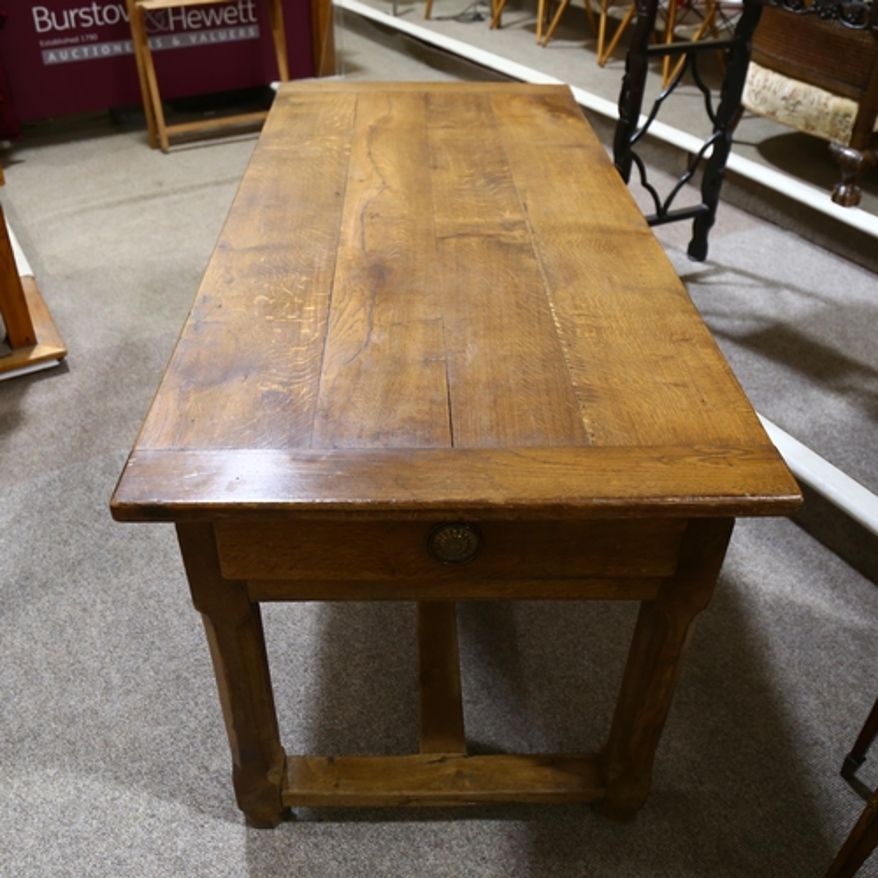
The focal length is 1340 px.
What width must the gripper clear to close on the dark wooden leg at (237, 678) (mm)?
69 mm
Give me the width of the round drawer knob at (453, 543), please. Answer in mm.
64 mm
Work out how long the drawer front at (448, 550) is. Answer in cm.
56.9 cm
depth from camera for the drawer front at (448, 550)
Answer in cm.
164.8 cm
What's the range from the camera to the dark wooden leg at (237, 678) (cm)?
184.2 cm
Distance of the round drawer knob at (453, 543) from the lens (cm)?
163.9 cm
